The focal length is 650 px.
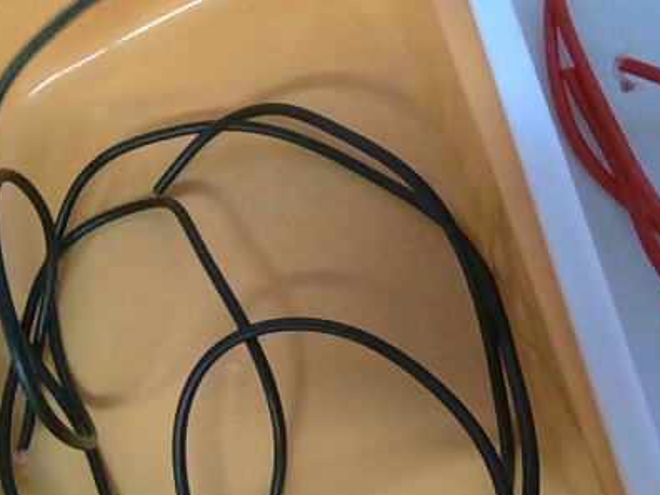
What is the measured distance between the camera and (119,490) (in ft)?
0.569

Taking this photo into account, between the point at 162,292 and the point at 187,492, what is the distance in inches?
2.17

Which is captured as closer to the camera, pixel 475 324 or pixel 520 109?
pixel 520 109

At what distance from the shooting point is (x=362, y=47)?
6.96 inches

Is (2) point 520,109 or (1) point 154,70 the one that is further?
(1) point 154,70

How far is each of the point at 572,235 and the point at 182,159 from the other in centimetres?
12.4

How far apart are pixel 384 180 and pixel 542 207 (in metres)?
0.075

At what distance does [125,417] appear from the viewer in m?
0.178

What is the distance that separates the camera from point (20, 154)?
0.209m

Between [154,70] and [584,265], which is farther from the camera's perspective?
[154,70]

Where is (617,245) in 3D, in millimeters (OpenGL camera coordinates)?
(64, 0, -144)

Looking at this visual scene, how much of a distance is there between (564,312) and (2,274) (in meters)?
0.155

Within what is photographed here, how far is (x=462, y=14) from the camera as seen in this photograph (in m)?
0.103

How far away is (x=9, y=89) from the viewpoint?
20.9cm

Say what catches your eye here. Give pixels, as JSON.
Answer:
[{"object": "black cable", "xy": [304, 324]}]

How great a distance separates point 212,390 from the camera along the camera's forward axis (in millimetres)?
171

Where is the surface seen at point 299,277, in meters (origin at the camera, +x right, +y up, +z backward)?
(-0.008, -0.008, -0.170)

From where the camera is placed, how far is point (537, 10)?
0.161 metres
